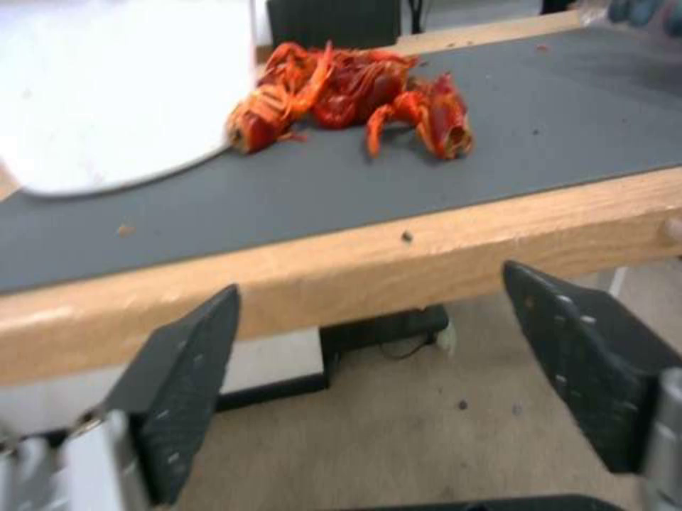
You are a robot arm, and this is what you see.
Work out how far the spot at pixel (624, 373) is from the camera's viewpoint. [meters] 0.075m.
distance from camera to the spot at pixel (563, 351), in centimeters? 9.5cm.
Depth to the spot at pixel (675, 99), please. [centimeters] 24.3cm.
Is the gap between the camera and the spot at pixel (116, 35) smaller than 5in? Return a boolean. False
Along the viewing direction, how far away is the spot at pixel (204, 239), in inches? 6.7in.
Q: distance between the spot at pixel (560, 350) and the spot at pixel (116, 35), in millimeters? 231mm.
